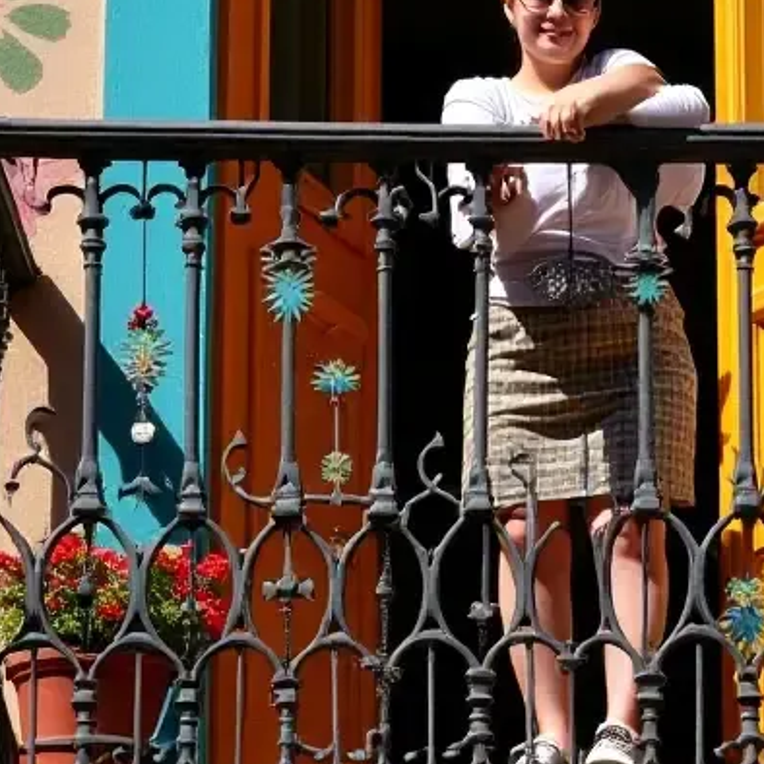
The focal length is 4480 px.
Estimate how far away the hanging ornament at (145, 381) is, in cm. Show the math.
Edges: (149, 304), (136, 445)
Physical size ≈ 26.0 cm
Size in the image = √((149 − 136)² + (445 − 304)²) = 142 px
Depth = focal length × physical size ÷ size in the image = 4480 × 26.0 ÷ 142 = 820.3 cm
